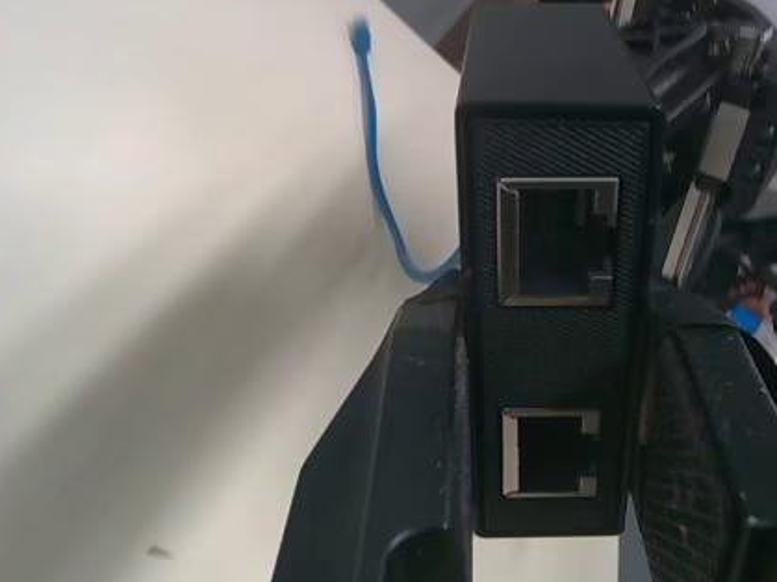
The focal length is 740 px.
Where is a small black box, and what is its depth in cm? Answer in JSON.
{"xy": [555, 117], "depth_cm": 7.7}
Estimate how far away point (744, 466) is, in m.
0.061
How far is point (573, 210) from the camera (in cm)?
7.9
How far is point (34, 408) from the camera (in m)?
0.185
